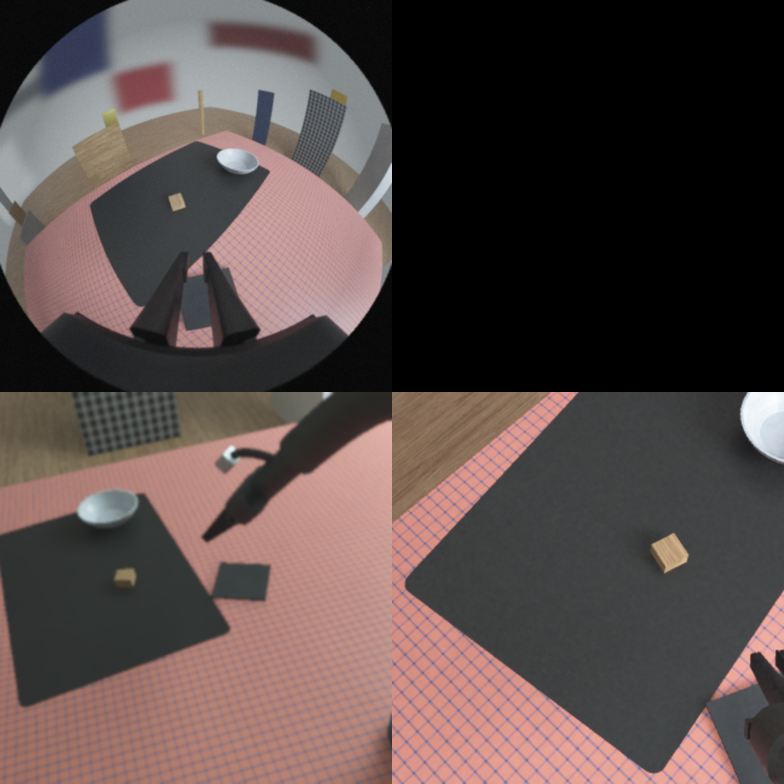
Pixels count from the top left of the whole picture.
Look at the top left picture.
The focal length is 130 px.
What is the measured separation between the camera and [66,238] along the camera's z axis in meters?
0.23

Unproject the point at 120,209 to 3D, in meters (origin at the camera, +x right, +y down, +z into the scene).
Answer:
(-0.197, 0.036, 0.297)

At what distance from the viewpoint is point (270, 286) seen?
0.16 m

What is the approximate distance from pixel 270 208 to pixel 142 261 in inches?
11.95

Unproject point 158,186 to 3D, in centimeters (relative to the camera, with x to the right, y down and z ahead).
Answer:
(-10.6, -2.6, 34.7)

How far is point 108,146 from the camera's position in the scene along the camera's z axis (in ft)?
4.13

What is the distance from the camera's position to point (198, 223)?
10.32 inches

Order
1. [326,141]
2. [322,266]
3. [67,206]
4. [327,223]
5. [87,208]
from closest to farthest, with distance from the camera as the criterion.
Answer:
[322,266] → [327,223] → [87,208] → [326,141] → [67,206]

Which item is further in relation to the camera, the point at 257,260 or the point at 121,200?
the point at 121,200

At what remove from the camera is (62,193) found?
142.5cm

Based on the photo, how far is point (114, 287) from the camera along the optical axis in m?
0.17

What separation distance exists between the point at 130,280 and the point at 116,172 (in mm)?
1744

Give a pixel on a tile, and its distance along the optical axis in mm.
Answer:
(198, 302), 155 mm

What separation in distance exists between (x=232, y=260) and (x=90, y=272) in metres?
0.30

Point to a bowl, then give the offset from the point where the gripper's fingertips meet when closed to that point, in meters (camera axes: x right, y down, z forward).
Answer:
[237,161], offset (0.140, -0.179, 0.287)

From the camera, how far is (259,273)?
18.1cm

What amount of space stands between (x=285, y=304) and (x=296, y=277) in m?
0.06

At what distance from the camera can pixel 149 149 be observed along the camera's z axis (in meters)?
1.97

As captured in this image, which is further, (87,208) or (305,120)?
(305,120)

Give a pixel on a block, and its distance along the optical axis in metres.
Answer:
(176,201), 0.282 metres
